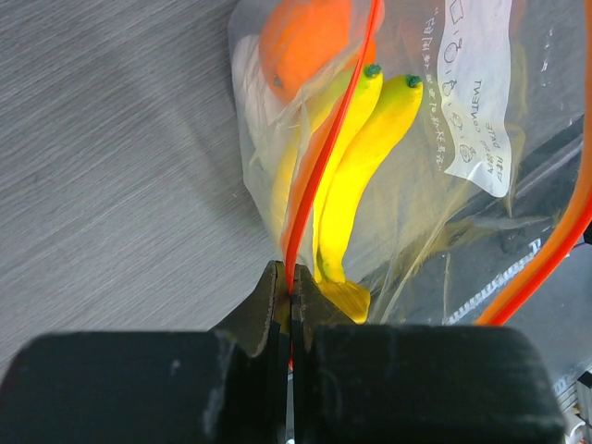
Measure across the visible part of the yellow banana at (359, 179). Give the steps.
Real size ≈ 14.5 cm
Edge pixels: (321, 270), (404, 76)
Size in the image = √((404 − 321)² + (270 − 76)²) = 211 px
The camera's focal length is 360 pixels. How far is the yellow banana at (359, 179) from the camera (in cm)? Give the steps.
Distance = focal length × real size / size in the image = 360 × 14.5 / 211 = 24.7 cm
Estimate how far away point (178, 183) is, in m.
0.32
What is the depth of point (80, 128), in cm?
27.7
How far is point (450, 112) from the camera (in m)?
0.39
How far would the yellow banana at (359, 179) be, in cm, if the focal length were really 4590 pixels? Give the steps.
Distance = focal length × real size / size in the image = 4590 × 14.5 / 211 = 315.4 cm
